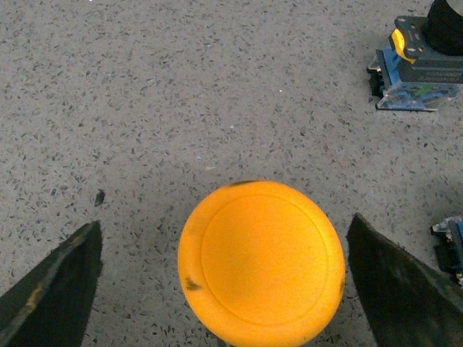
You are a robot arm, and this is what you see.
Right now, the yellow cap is 2.6 centimetres from the gripper tips.
